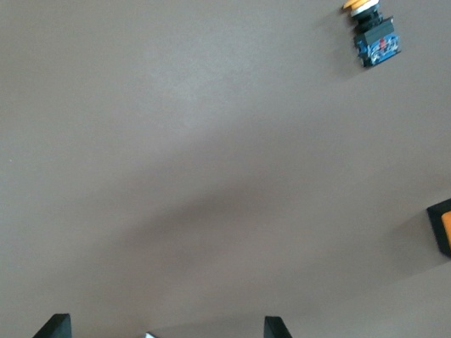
Query: Fingertips to the orange-yellow button @ (448, 216), what's the distance?
Result: 0.426 metres
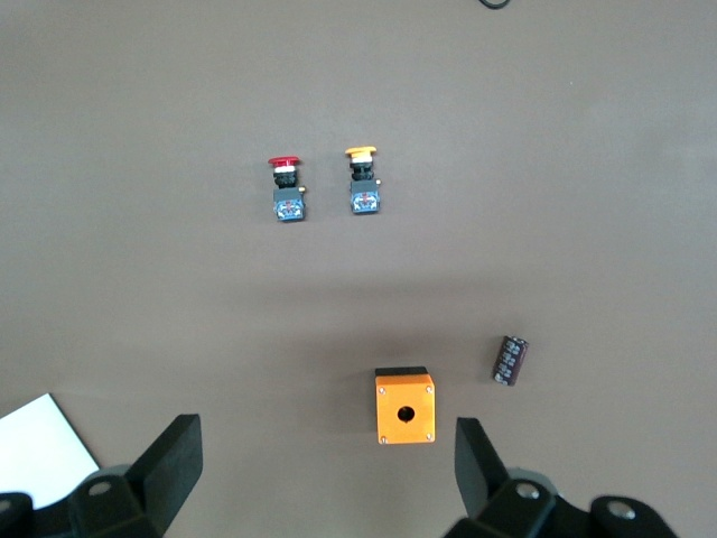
Query: Fingertips to the orange box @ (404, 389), what's the distance?
Result: 0.387 metres
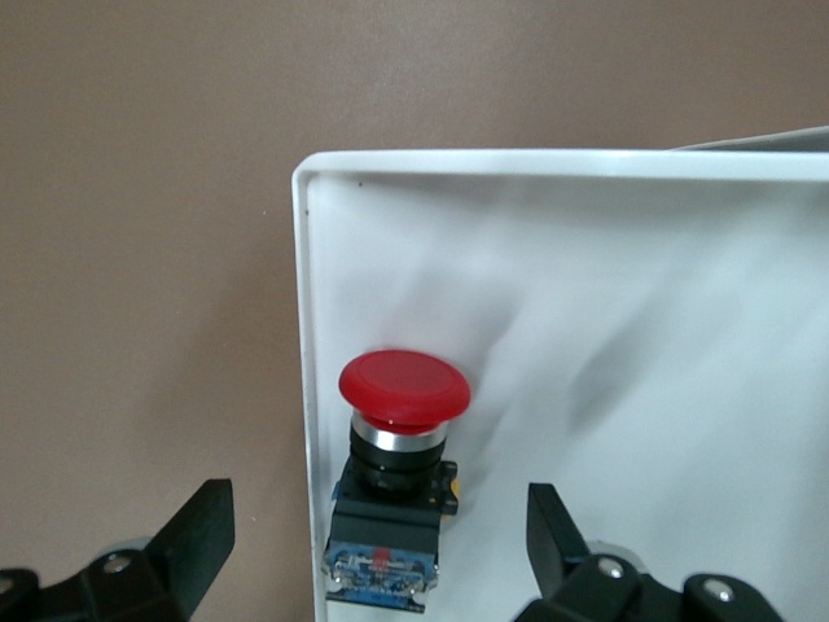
Query: Fingertips to the red-capped button, what's the distance?
Result: 0.036 metres
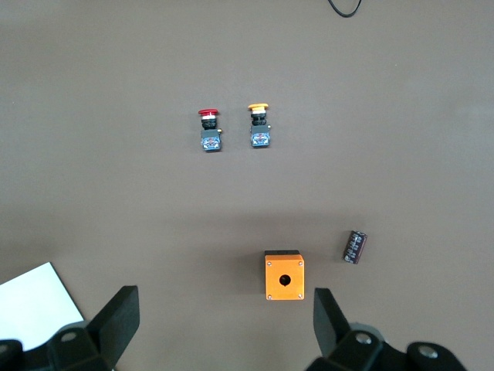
Query: Fingertips to the orange box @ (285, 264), what's the distance?
Result: 0.409 metres
